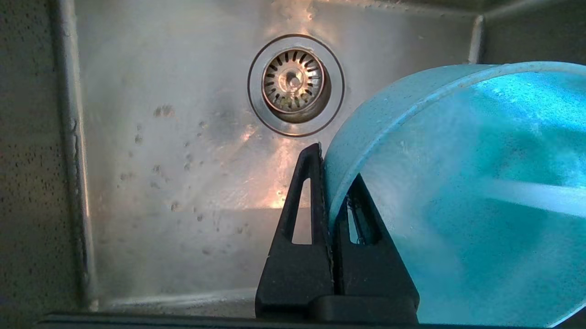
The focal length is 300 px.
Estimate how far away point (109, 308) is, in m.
0.35
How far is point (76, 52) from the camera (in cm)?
29.6
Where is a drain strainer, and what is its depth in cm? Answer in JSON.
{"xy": [295, 81], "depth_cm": 35.5}
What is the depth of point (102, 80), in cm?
30.7
